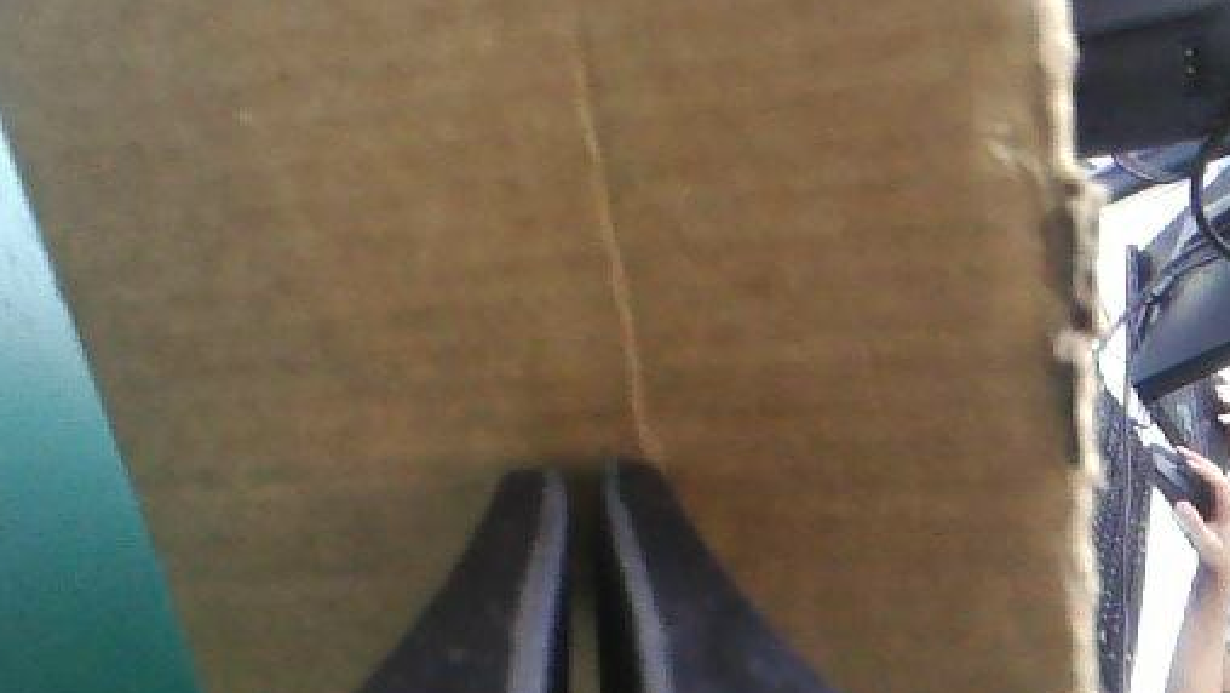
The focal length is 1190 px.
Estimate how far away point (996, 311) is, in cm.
10.8
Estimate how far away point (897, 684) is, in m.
0.12
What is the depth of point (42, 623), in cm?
34.3
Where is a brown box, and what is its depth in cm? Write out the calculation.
Location: (536, 83)
Edges: (64, 285), (1066, 285)
Size in pixels = 1066 - 64 = 1002 px
True size ~ 9.9 cm
Depth = focal length * true size / size in pixels = 1190 * 9.9 / 1002 = 11.8 cm
